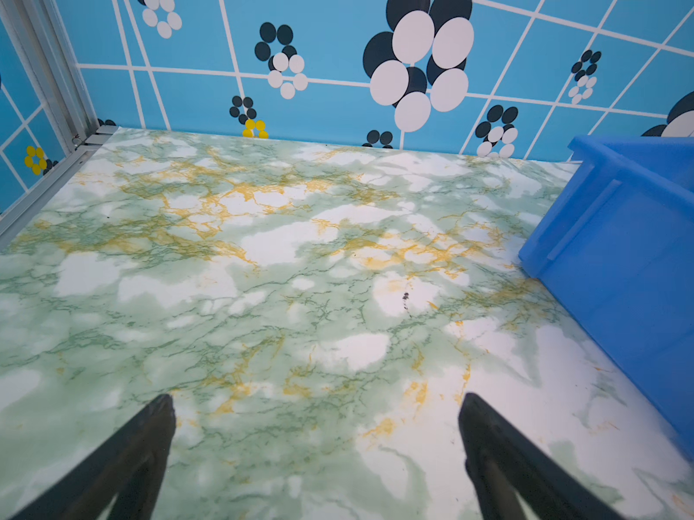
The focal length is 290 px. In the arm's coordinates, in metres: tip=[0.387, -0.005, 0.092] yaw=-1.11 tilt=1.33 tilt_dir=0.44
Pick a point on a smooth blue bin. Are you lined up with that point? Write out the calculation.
Smooth blue bin: at (619, 248)
Where the gripper would land if lowered straight down: (286, 484)
Gap right in the picture ~ 0.226 m
Gap up in the picture ~ 0.118 m
Picture right, in the arm's axes = (cos(yaw), sin(yaw)) = (cos(-1.11), sin(-1.11)) = (0.445, -0.896)
Picture up, in the arm's axes = (-sin(yaw), cos(yaw)) = (0.896, 0.445)
Move = gap right * picture right + gap up * picture up = 0.226 * (0.445, -0.896) + 0.118 * (0.896, 0.445) = (0.206, -0.150) m
Target = tip + move = (0.387, -0.005) + (0.206, -0.150) = (0.593, -0.155) m
Length of the move = sqrt(0.206**2 + (-0.150)**2) = 0.255 m
Lined up (within 0.02 m)? 0.255 >= 0.02, so no
